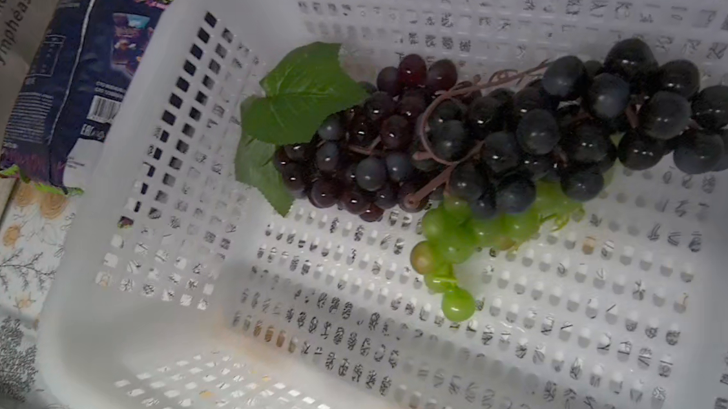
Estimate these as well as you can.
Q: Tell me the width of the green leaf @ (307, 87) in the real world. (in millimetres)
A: 68 mm.
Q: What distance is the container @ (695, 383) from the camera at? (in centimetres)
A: 21.2 cm.
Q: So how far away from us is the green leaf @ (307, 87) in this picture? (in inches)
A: 10.3 in.
